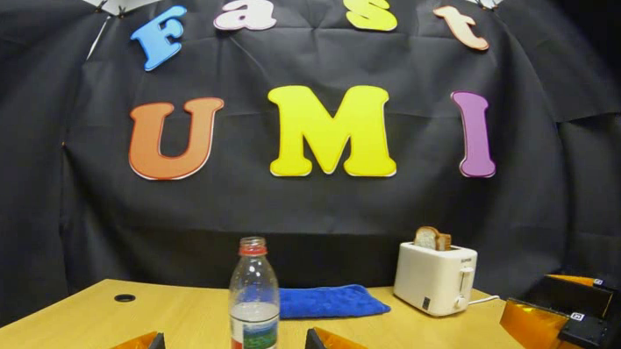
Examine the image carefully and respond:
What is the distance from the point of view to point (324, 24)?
2.614 ft

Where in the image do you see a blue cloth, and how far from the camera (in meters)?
(329, 300), 0.534 meters

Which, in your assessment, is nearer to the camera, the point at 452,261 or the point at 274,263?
the point at 452,261

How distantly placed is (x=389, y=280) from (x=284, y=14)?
0.992 m

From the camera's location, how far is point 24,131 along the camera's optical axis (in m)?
0.477

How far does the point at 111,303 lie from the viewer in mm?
414

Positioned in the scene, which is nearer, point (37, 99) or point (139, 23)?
point (37, 99)

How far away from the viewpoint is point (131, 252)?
0.623m

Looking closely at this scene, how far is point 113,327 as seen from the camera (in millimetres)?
317

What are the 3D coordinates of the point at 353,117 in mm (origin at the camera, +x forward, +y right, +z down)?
(731, 121, -173)

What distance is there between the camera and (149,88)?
744 millimetres

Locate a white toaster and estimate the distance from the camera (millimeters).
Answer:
[434, 276], 481 millimeters

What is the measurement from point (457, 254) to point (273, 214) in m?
0.437

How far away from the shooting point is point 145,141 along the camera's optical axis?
0.691 m

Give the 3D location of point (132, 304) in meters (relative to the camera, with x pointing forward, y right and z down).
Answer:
(0.437, -0.368, 0.309)

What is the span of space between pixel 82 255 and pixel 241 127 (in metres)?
0.664

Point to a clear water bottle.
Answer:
(253, 312)

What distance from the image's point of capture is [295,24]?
802mm

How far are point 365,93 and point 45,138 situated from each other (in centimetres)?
96.4

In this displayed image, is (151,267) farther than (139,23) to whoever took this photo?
No
